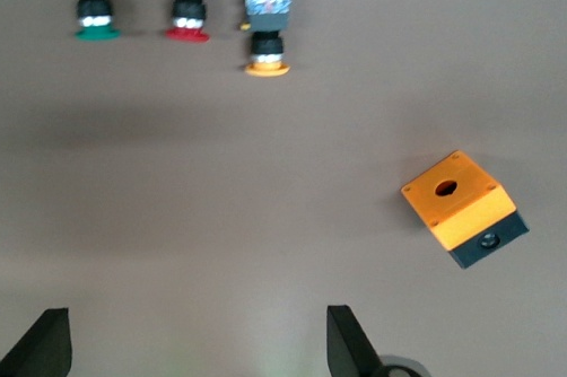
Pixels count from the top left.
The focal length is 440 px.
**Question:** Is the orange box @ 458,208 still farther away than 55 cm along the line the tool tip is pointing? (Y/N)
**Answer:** N.

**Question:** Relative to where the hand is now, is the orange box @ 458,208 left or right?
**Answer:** Right.

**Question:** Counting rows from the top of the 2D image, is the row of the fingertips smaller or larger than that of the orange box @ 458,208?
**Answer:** Larger.

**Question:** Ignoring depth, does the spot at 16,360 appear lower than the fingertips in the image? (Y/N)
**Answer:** Y.

